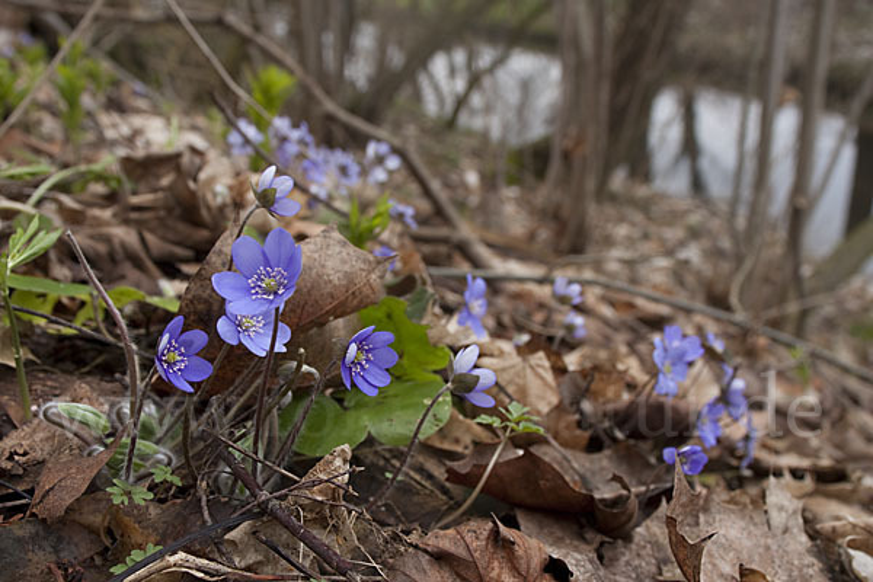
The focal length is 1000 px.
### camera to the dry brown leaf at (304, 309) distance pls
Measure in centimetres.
Somewhere near 31.6 centimetres.

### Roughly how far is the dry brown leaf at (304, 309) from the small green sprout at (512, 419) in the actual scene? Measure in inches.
About 3.0 inches, straight-line.

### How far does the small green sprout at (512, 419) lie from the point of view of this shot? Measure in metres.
Approximately 0.327 metres.

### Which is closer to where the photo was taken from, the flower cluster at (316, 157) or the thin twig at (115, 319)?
Closer: the thin twig

